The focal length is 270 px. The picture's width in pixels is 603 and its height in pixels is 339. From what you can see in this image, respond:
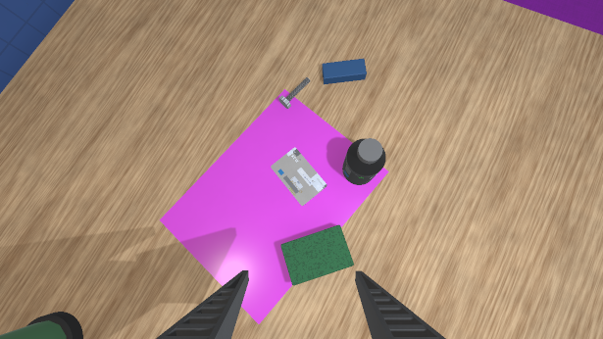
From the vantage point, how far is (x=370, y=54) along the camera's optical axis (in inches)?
19.02

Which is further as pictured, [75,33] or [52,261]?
[75,33]

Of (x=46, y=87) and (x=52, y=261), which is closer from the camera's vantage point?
(x=52, y=261)

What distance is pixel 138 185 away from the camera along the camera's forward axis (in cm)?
46.0

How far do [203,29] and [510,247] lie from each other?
0.65m

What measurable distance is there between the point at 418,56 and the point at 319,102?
7.67 inches

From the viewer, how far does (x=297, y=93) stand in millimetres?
465

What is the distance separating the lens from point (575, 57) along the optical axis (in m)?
0.45

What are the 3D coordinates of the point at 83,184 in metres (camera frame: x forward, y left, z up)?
(0.468, 0.378, -0.027)

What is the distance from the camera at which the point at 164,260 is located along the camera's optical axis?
428 mm

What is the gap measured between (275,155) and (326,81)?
0.16 meters

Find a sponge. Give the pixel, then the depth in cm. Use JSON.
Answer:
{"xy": [317, 255], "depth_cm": 38.0}

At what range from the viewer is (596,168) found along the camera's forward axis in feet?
1.34

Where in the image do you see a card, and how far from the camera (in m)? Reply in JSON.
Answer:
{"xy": [298, 176], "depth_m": 0.441}

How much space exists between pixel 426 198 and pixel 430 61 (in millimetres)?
244

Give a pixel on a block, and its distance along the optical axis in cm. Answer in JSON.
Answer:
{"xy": [343, 71], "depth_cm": 45.6}

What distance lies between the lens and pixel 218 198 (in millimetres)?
444

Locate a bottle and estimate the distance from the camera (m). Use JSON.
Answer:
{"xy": [364, 161], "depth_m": 0.336}

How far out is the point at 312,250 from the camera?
382mm

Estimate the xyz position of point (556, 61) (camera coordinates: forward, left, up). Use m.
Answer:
(0.454, -0.435, 0.184)

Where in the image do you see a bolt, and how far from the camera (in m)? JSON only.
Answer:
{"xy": [293, 93], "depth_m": 0.459}

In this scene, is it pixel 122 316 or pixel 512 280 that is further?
pixel 122 316
